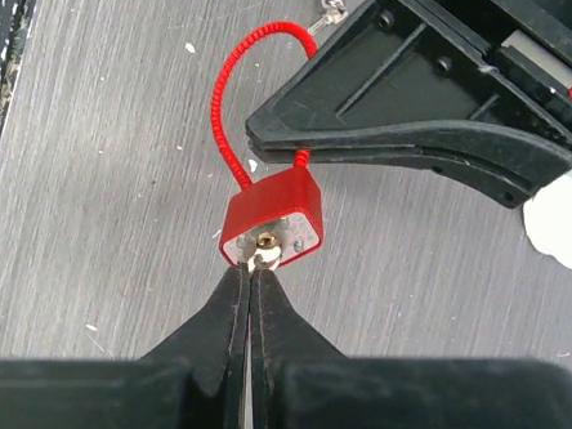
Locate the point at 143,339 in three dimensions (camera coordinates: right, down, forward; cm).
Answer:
(-11.6, 10.2, 40.7)

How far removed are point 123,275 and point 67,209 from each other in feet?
0.219

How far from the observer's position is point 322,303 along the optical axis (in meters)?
0.462

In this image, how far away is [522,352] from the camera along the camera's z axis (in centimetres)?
55.3

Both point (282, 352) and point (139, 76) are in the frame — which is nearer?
point (282, 352)

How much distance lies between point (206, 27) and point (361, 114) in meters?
0.247

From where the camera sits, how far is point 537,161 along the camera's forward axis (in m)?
0.191

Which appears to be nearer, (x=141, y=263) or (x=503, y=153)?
(x=503, y=153)

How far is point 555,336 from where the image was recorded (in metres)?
0.568

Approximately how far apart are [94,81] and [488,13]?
0.288 m

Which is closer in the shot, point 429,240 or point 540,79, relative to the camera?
point 540,79

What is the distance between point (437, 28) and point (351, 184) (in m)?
0.269

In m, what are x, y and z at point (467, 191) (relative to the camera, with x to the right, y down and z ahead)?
(0.177, -0.023, 0.507)

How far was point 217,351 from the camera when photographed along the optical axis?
0.277 feet

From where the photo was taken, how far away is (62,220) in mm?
376

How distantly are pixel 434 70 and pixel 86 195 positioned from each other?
27.9cm

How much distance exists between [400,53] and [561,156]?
7.0cm

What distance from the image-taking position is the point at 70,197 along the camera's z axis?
1.237 ft

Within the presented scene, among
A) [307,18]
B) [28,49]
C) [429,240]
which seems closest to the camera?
[28,49]

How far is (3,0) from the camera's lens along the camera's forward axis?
349 millimetres

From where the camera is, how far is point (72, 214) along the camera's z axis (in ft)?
1.242

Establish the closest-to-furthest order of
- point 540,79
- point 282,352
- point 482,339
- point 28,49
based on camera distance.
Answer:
point 282,352, point 540,79, point 28,49, point 482,339

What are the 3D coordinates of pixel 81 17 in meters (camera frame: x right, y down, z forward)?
(-0.153, -0.147, 0.369)
